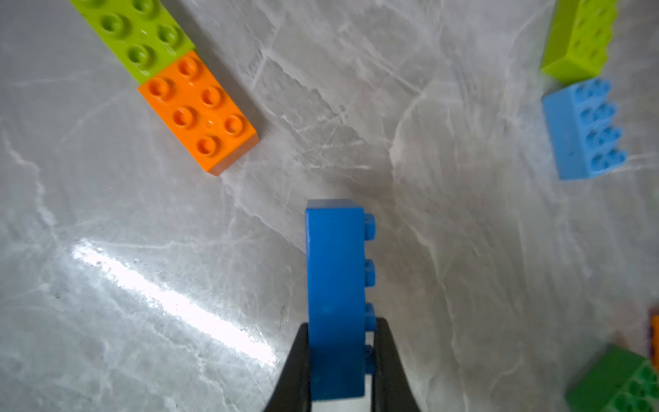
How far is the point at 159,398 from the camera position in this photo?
12.7 centimetres

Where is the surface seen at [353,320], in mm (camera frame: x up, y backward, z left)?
(-36, -77, -8)

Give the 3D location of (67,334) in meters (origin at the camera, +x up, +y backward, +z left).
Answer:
(-0.062, -0.119, 0.134)

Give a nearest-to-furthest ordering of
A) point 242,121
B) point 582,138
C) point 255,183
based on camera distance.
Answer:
point 242,121, point 255,183, point 582,138

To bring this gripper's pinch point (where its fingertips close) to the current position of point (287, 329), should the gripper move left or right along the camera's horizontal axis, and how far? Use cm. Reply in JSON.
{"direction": "left", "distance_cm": 2.5}

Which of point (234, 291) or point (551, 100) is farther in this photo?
point (551, 100)

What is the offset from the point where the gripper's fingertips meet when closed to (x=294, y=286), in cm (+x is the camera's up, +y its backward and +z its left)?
(0.4, -4.7, 2.1)

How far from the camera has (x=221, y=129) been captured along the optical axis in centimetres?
11.6

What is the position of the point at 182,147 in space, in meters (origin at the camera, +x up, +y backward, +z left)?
(0.030, -0.131, 0.082)

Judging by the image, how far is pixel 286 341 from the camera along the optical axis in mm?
141

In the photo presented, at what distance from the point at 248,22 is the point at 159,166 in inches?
3.71

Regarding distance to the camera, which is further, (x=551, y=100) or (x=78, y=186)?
(x=551, y=100)

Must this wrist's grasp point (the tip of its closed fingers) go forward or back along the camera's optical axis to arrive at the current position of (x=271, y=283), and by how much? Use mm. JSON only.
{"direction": "forward", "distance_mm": 44}

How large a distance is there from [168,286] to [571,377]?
0.992ft

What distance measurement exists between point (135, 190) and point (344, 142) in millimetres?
122

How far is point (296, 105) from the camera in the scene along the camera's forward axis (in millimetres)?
143

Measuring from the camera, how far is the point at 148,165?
127mm

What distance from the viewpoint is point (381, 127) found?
0.154 meters

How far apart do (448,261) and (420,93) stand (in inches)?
4.39

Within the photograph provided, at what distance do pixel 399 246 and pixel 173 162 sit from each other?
146 mm

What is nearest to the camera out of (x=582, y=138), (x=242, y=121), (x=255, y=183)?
(x=242, y=121)

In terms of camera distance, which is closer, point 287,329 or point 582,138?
point 287,329

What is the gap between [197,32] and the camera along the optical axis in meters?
0.133

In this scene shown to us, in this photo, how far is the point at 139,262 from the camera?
0.126 m

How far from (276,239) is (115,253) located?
0.084 meters

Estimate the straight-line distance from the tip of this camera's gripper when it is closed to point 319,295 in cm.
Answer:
3.0

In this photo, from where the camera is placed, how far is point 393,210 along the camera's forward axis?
6.13 inches
